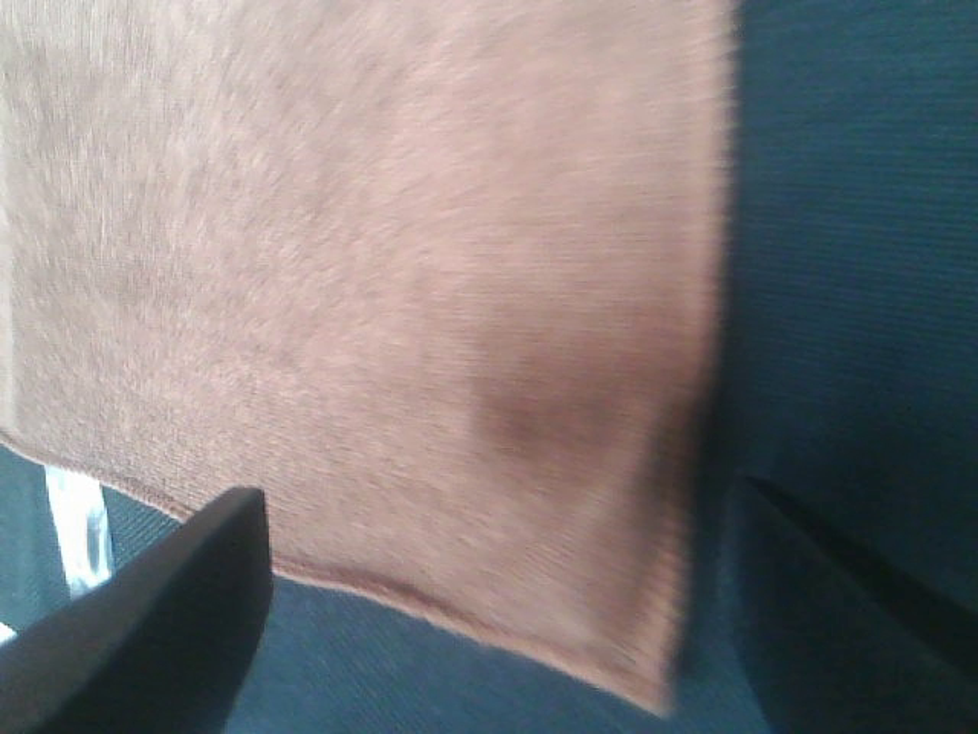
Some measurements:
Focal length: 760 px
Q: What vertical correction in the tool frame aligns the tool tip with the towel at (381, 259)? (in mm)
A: Up 30 mm
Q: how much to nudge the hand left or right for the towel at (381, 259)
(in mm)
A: Left 22 mm
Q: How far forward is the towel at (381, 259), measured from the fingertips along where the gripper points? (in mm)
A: 60 mm
